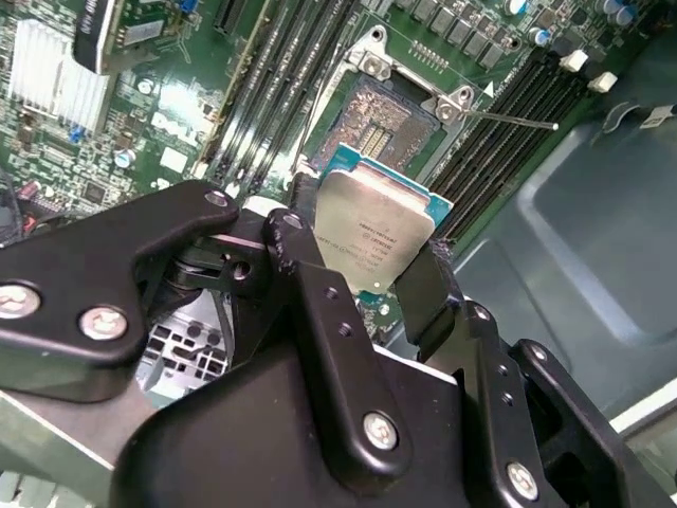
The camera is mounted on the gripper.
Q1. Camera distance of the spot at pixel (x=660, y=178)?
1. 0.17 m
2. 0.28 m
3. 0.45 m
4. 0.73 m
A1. 1

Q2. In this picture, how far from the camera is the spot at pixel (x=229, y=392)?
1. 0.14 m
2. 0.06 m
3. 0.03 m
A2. 2

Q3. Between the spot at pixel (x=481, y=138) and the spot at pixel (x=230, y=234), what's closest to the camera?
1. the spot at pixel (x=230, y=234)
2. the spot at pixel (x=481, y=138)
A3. 1

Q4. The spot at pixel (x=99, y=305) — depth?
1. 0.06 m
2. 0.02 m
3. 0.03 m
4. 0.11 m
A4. 1

